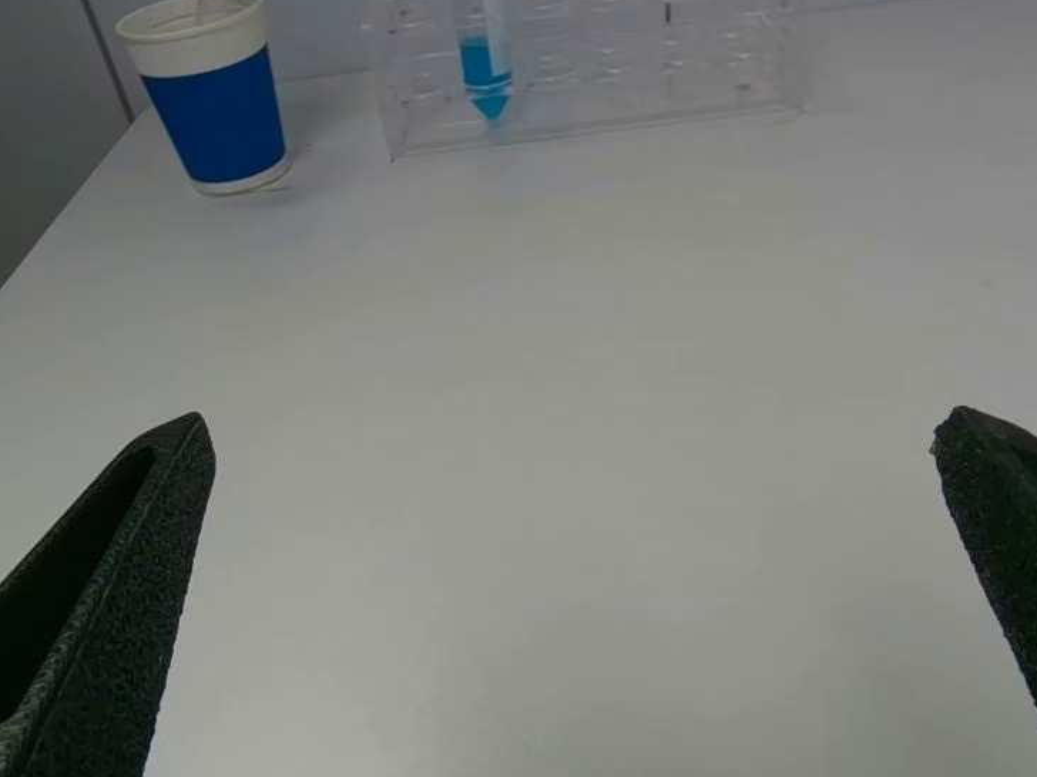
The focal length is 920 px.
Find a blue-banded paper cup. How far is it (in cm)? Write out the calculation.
Pixel: (211, 94)
Endpoints: (149, 103), (275, 82)
Apparent size = sqrt((275 - 149)^2 + (103 - 82)^2) = 128 px
Actual size ≈ 6.6 cm
Distance from the camera = focal length * actual size / apparent size = 920 * 6.6 / 128 = 47.4 cm
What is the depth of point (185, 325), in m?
0.418
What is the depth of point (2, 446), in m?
0.366
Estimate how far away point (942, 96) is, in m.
0.492
